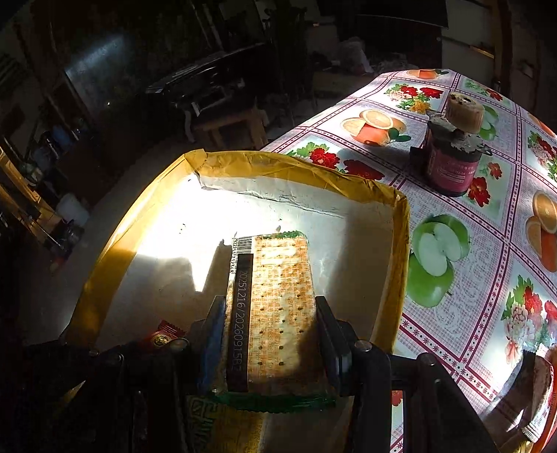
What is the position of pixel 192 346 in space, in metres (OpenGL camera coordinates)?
(-0.033, -0.045, -0.073)

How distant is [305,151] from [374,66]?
2.007m

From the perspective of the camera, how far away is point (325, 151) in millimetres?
224

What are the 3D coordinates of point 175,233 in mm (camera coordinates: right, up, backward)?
(-92, -5, -188)

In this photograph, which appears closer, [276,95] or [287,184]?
[287,184]

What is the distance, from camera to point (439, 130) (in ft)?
0.467

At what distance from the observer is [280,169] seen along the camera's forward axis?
0.553 ft

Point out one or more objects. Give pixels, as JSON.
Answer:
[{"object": "clear-wrapped cracker pack", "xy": [279, 294]}, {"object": "orange packet", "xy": [556, 406]}, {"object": "flowered tablecloth", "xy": [468, 268]}]

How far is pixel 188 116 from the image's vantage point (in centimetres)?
182.0

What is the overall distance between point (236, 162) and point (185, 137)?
2345 mm

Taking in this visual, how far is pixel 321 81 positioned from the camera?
178.7 centimetres

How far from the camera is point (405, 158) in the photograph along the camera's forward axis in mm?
204

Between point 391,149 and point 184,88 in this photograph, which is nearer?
point 391,149

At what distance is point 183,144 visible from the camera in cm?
203.1

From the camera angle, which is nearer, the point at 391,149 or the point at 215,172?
the point at 215,172

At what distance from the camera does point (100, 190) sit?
1.973 m

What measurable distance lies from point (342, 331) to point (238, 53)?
171.9 centimetres

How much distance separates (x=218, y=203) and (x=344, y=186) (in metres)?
0.109
